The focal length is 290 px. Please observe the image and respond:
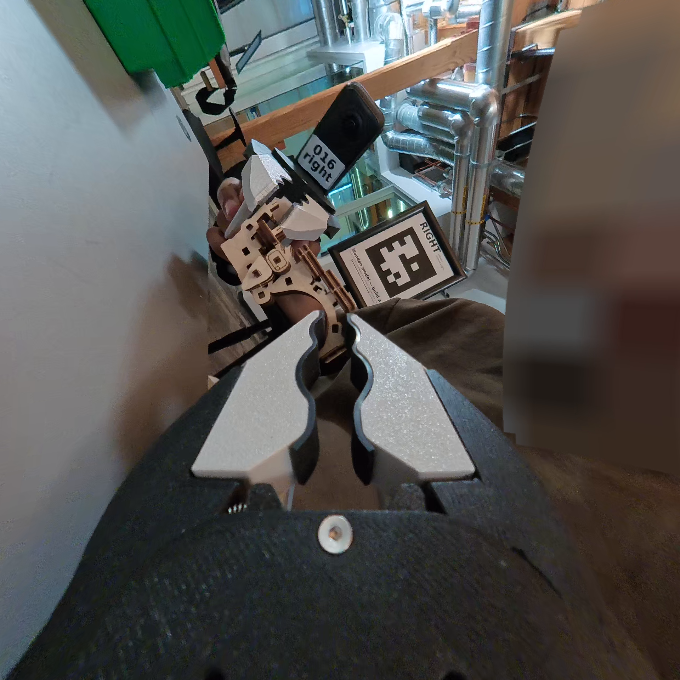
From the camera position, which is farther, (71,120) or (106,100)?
(106,100)

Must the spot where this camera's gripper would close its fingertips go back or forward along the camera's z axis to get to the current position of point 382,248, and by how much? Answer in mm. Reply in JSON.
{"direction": "forward", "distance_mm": 630}

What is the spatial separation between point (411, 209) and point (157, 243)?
0.746 metres

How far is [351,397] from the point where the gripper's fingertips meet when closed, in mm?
192

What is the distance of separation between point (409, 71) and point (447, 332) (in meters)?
3.007

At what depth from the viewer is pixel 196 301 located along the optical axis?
215 millimetres

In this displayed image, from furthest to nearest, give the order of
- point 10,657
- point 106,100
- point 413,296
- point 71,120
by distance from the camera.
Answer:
1. point 413,296
2. point 106,100
3. point 71,120
4. point 10,657

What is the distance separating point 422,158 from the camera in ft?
12.520

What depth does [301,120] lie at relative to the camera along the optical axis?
2374 millimetres

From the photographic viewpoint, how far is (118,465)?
0.319 ft

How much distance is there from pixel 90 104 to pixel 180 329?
15.8 cm

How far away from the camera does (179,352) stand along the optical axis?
16.3 cm

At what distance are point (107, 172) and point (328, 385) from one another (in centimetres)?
28.1

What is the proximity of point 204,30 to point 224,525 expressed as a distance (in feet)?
1.332

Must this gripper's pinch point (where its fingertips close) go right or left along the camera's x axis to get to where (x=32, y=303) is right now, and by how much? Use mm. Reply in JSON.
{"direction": "left", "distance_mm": 99}

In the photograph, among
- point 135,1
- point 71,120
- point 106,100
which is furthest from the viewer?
point 135,1

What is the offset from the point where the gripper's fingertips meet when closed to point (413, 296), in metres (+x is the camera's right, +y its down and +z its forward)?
(0.200, -0.103, 0.627)

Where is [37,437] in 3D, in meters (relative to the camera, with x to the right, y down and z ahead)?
(-0.082, 0.026, 0.077)

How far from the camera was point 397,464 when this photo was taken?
6.6 cm

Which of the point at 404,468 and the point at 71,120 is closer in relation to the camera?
the point at 404,468

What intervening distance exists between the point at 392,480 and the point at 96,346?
0.117m

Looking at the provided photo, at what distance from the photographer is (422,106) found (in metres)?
2.779

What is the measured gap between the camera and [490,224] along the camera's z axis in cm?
326.3

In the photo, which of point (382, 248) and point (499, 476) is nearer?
point (499, 476)

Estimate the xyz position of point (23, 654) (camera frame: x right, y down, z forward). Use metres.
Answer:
(-0.065, 0.065, 0.059)

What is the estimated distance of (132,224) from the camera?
0.171 meters

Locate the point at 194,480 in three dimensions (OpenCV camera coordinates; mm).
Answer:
(-32, 31, 62)
